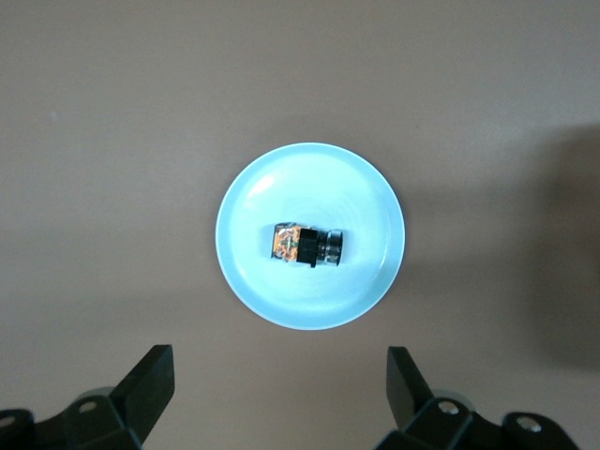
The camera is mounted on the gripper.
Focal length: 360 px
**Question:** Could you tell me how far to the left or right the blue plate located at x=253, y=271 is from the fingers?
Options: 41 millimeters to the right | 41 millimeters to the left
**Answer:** 41 millimeters to the left

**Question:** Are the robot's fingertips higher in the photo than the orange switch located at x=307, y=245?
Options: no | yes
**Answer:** no

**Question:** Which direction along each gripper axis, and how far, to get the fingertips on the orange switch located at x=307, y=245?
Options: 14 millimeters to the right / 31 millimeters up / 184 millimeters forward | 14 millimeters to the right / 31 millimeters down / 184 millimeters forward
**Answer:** 14 millimeters to the right / 31 millimeters up / 184 millimeters forward

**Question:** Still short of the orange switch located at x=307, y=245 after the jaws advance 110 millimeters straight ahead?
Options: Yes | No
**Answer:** Yes

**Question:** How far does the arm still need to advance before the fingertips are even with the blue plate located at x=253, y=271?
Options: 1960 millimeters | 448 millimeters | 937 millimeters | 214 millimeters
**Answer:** 214 millimeters

